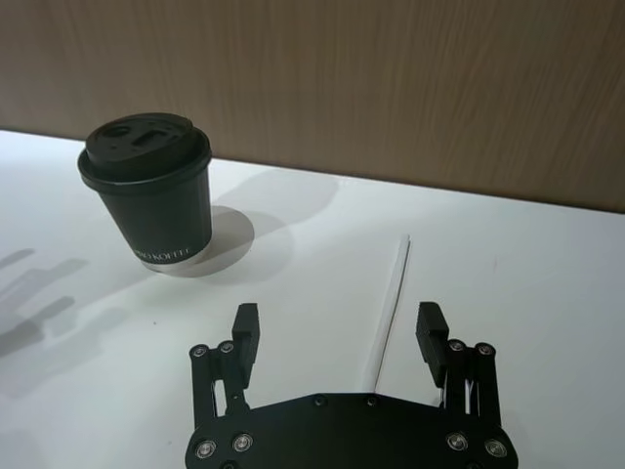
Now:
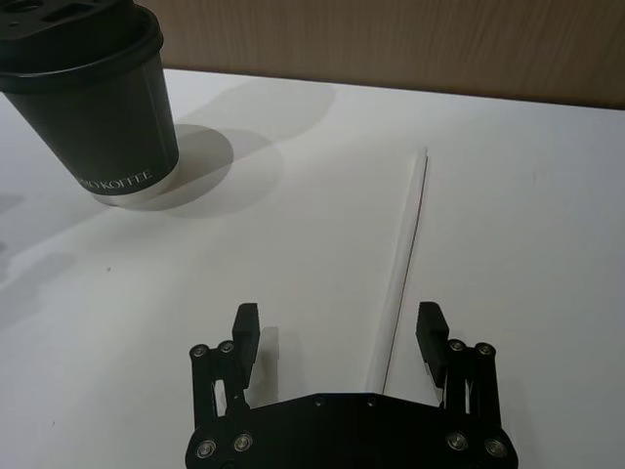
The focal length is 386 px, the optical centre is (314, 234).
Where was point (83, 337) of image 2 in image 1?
[134, 376]
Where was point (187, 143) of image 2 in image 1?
[218, 222]
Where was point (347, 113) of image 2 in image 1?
[347, 202]
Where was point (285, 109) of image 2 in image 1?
[297, 196]
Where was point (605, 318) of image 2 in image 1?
[545, 379]
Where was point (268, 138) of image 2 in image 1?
[282, 220]
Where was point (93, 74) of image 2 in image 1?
[164, 183]
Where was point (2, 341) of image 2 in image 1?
[73, 376]
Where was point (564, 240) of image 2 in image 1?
[517, 314]
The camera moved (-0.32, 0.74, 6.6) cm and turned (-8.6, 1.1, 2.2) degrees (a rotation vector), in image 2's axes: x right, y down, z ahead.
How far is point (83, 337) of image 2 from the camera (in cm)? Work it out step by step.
Same point in image 1: (134, 376)
Lens distortion: small
Without the rotation = (134, 376) rotated by (8.6, -1.1, -2.2) degrees = (137, 321)
Disparity in x = 137 - 83 = 54 px
Pixels from centre = 137 - 314 = -177 px
Depth = (focal length * move right - pixels from centre * move ahead) / disparity = (386 * (-0.32) - (-177) * 6.6) / 54 = (-123.52 - (-1168.2)) / 54 = 1044.68 / 54 = 19.3 cm
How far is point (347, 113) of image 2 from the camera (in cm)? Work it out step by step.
Same point in image 1: (347, 202)
Lens distortion: small
Without the rotation = (347, 202) rotated by (8.6, -1.1, -2.2) degrees = (338, 141)
Disparity in y = 141 - 113 = 28 px
Pixels from centre = 141 - 234 = -93 px
Depth = (focal length * move down - pixels from centre * move ahead) / disparity = (386 * 0.74 - (-93) * 6.6) / 28 = (285.64 - (-613.8)) / 28 = 899.44 / 28 = 32.1 cm
